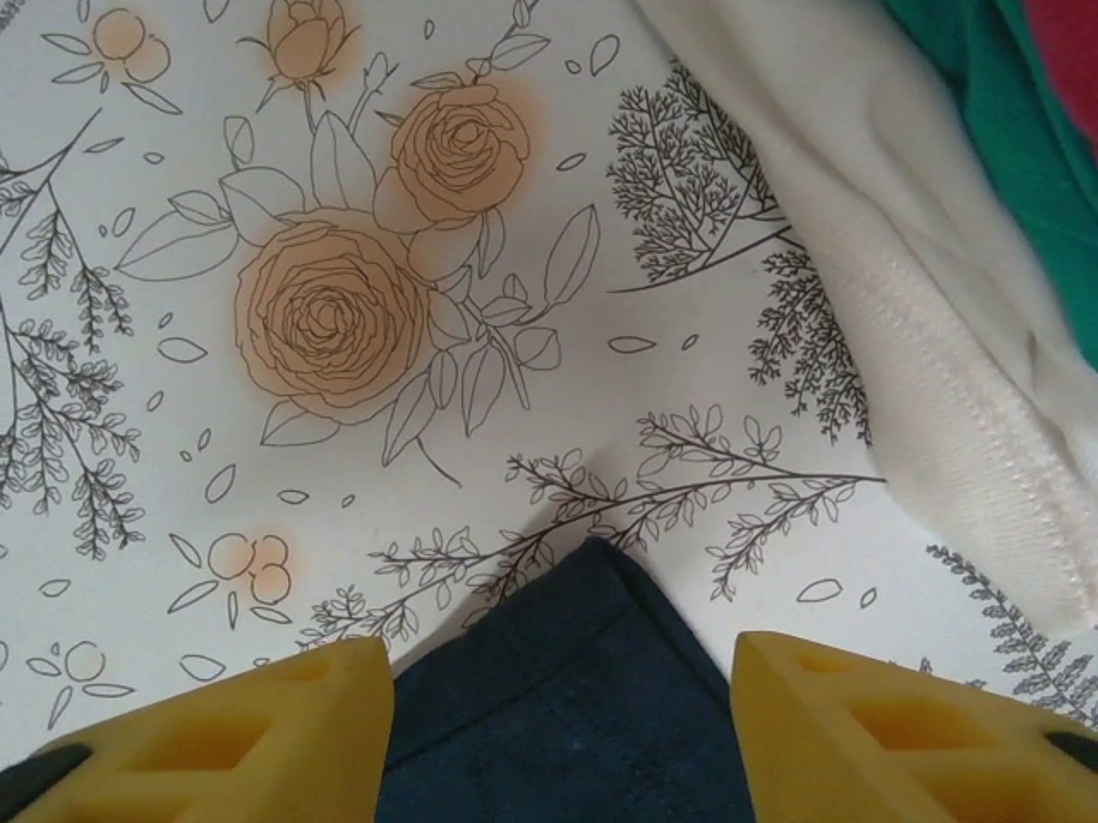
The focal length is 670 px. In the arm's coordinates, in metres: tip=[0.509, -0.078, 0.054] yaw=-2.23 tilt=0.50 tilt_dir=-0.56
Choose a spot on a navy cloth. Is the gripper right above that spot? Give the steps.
Navy cloth: at (577, 707)
Spot straight below the gripper: (570, 607)
Error right in the image ~ 0.000 m
Error up in the image ~ -0.019 m
Image right, in the arm's axes = (cos(yaw), sin(yaw)) = (cos(-2.23), sin(-2.23)) = (-0.612, -0.790)
Image up, in the arm's axes = (-sin(yaw), cos(yaw)) = (0.790, -0.612)
Move = error right * image right + error up * image up = 0.000 * (-0.612, -0.790) + (-0.019) * (0.790, -0.612) = (-0.015, 0.012) m
Target = tip + move = (0.509, -0.078) + (-0.015, 0.012) = (0.494, -0.066) m
Length of the move = sqrt((-0.015)**2 + 0.012**2) = 0.019 m
Lined up (within 0.02 m)? 0.019 < 0.02, so yes
